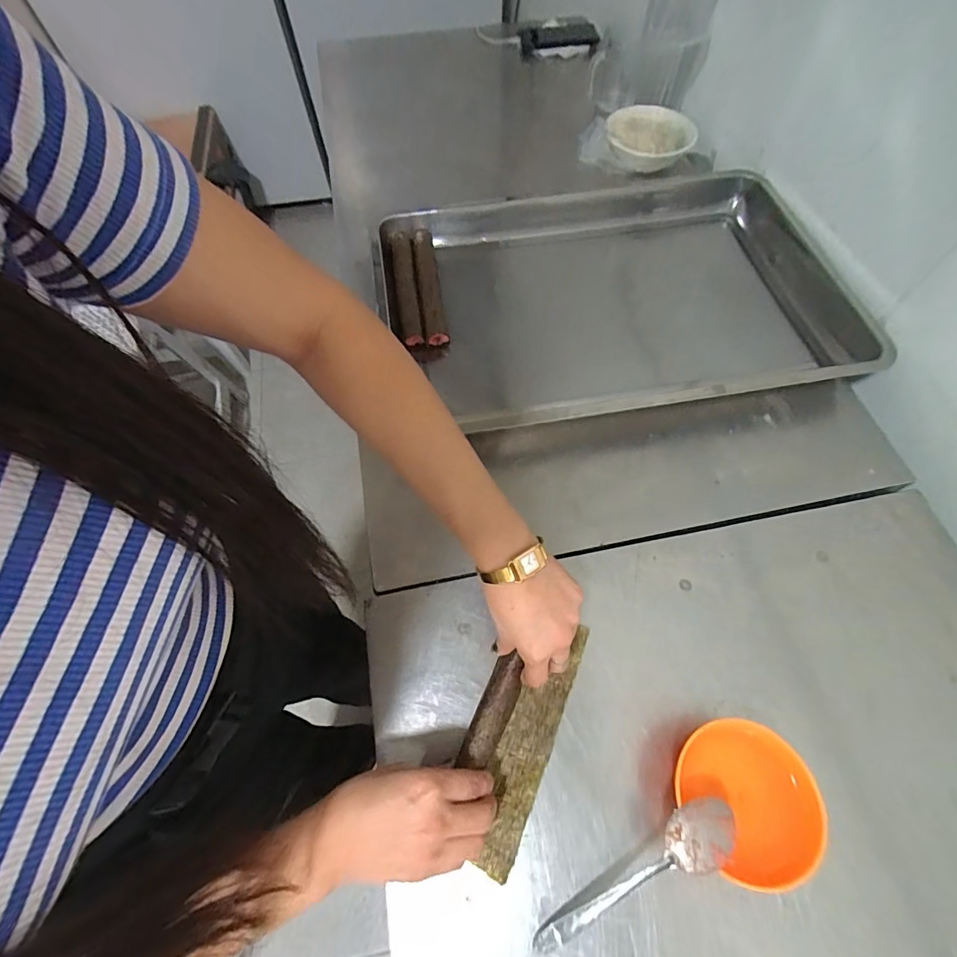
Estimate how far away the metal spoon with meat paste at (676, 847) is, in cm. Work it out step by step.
Edge pixels: (535, 933), (735, 833)
Physical size: about 16.3 cm
Size in pixels = sqrt((735 - 535)^2 + (933 - 833)^2) = 224 px
Focal length: about 460 px
Distance = focal length * physical size / size in pixels = 460 * 16.3 / 224 = 33.5 cm
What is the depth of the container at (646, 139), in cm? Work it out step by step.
Edge pixels: (605, 137), (698, 137)
Physical size: about 14.3 cm
Size in pixels = 698 - 605 = 93 px
Distance = focal length * physical size / size in pixels = 460 * 14.3 / 93 = 70.7 cm
